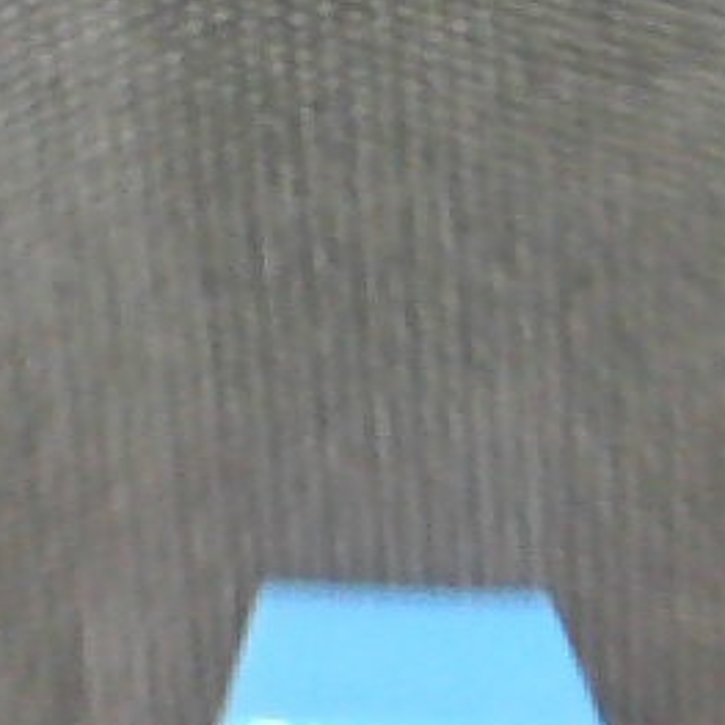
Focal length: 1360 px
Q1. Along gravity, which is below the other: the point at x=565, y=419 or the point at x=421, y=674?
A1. The point at x=565, y=419.

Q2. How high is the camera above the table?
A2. Roughly 5.0 inches.

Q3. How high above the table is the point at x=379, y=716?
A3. Roughly 1.2 inches.

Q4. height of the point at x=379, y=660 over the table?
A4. Roughly 0.8 inches.

